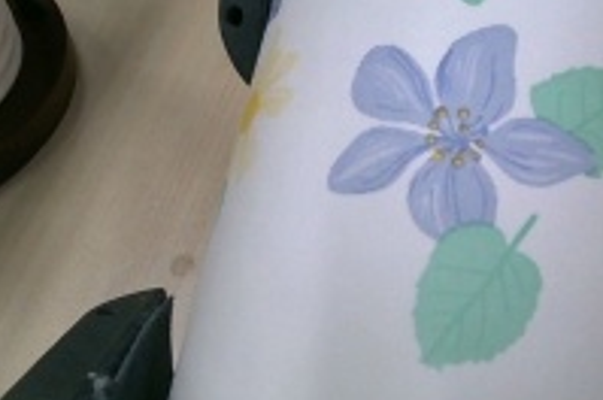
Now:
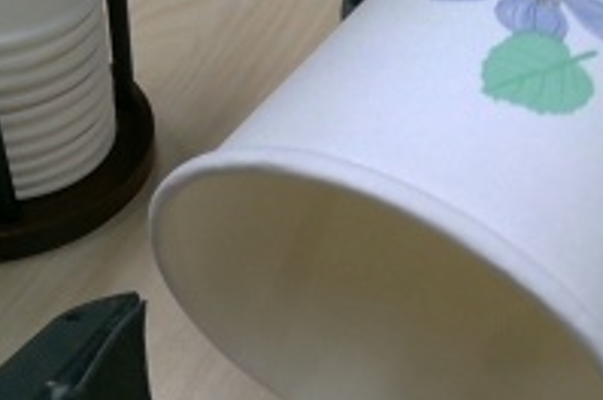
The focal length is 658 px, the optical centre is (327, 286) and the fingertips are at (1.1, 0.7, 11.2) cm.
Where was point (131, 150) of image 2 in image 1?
[44, 66]
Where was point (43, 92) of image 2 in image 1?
out of view
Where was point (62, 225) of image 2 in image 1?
out of view
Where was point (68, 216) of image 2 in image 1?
out of view
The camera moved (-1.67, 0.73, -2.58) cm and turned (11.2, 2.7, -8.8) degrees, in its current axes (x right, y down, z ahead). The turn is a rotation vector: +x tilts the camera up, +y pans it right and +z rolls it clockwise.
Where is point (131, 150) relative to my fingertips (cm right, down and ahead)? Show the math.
In image 1: (44, 66)
Lens distortion: small
Corrected for the turn = (44, 66) rotated by (-11.2, -2.7, 8.8) degrees = (48, 157)
Shift in x = 48 - 131 = -83 px
Pixels from centre = 48 - 327 = -279 px
Depth = (focal length · move right - pixels from centre · move ahead) / shift = (658 · (-1.67) - (-279) · (-2.58)) / (-83) = (-1098.86 - 719.82) / (-83) = -1818.68 / (-83) = 21.9 cm
Right of the camera = (x - centre x) · depth / focal length = (131 - 327) · 21.9 / 658 = -6.5 cm
Down from the camera = (y - centre y) · depth / focal length = (150 - 286) · 21.9 / 658 = -4.5 cm
Offset = (right, down, depth) - fingertips = (-6.5, -4.5, 21.9) - (1.1, 0.7, 11.2) = (-7.6, -5.2, 10.7) cm
Would closing now pinch that exact spot? no
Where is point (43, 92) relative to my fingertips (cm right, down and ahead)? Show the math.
In image 1: out of view, so can't triangulate
Depth ≈ 17.5 cm
Right of the camera = (x - centre x) · depth / focal length = (43 - 327) · 17.5 / 658 = -7.6 cm
Down from the camera = (y - centre y) · depth / focal length = (92 - 286) · 17.5 / 658 = -5.2 cm
Offset = (right, down, depth) - fingertips = (-7.6, -5.2, 17.5) - (1.1, 0.7, 11.2) = (-8.7, -5.9, 6.3) cm
Would closing now pinch that exact spot? no
